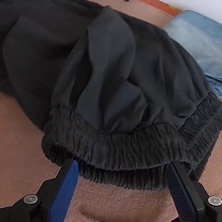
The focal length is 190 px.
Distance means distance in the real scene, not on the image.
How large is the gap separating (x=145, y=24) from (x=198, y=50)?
103 millimetres

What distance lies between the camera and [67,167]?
10.2 centimetres

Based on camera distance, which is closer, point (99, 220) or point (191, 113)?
point (99, 220)

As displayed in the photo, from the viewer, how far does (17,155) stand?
189 millimetres

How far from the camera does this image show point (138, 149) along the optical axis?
0.17m

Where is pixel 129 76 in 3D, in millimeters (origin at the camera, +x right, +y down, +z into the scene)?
(23, -43, 241)

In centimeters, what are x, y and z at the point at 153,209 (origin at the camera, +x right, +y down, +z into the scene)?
(4.2, 10.0, 17.5)

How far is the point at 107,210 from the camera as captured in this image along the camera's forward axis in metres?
0.17

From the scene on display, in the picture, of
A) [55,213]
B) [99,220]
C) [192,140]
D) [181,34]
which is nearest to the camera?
[55,213]

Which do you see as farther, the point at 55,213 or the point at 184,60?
the point at 184,60

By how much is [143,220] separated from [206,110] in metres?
0.16

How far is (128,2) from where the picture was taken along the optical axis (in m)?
0.45

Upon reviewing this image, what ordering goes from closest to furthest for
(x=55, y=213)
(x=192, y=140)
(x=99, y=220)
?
(x=55, y=213) → (x=99, y=220) → (x=192, y=140)

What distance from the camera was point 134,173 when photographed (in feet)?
0.55

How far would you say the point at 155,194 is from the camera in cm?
18.4

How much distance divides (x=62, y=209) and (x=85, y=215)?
3.81 inches

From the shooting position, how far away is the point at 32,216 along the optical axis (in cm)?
6.6

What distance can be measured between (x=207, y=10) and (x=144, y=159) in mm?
481

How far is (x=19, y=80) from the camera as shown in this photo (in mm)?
219

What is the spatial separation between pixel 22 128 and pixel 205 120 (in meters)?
0.23

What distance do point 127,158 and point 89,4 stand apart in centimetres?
31.9

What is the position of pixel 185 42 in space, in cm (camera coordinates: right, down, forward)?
(13.1, -12.1, 30.5)

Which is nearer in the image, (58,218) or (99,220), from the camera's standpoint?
(58,218)
